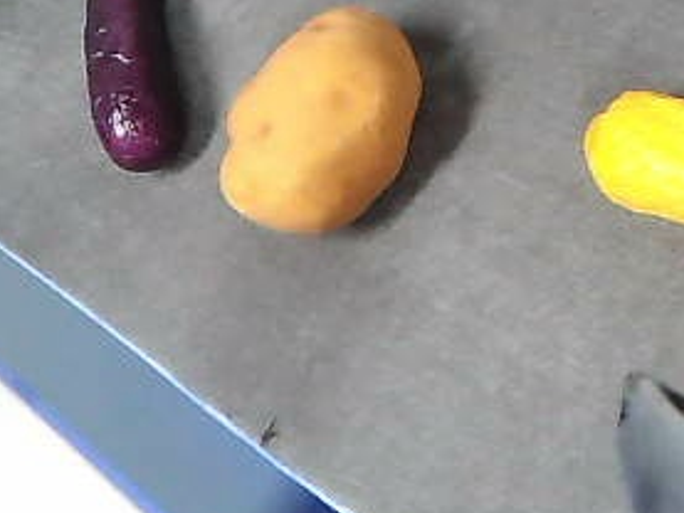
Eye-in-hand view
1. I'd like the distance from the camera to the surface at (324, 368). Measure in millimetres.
424 millimetres
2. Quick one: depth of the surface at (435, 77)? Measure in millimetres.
441 millimetres
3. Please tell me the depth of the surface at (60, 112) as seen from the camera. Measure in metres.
0.521 metres
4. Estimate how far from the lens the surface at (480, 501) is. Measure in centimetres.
38.6 centimetres
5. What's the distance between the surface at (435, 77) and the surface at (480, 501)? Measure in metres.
0.163 metres
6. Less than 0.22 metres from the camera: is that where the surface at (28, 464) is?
no
